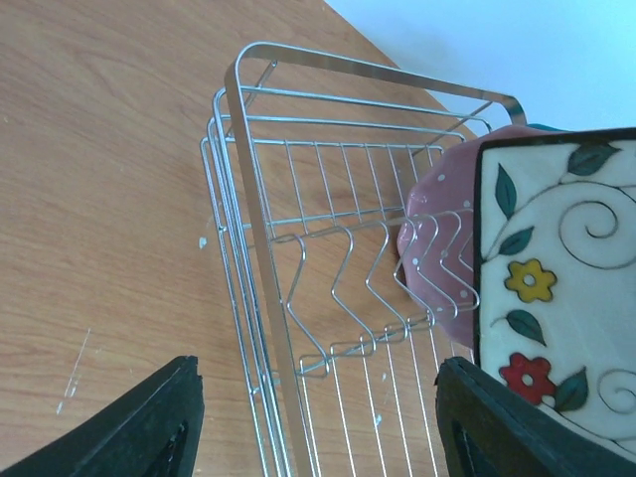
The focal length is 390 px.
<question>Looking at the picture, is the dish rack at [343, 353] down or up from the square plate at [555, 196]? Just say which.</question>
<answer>Down</answer>
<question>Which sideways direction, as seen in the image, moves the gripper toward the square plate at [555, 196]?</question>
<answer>Right</answer>
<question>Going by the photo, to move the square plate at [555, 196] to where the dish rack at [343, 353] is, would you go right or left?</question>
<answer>Left</answer>
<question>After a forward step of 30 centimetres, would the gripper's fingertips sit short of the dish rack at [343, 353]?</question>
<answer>Nope</answer>
